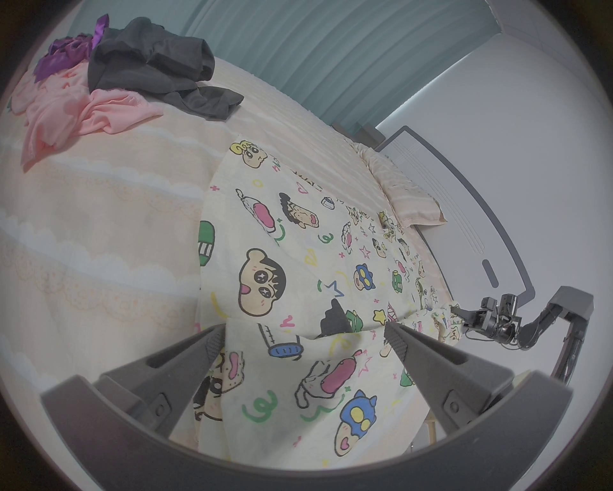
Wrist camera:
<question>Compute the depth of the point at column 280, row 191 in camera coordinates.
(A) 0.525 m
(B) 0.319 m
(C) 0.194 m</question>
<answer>(C)</answer>
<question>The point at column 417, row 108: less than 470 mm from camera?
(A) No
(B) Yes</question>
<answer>(A)</answer>
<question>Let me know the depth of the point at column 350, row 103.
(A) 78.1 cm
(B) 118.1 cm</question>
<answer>(B)</answer>
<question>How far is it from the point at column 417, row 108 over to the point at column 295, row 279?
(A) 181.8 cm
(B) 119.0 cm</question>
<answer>(A)</answer>
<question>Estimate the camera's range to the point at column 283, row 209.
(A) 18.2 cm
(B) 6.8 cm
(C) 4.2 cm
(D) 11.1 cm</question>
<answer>(A)</answer>
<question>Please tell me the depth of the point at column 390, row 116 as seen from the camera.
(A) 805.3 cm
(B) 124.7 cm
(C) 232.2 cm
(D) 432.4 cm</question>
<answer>(B)</answer>
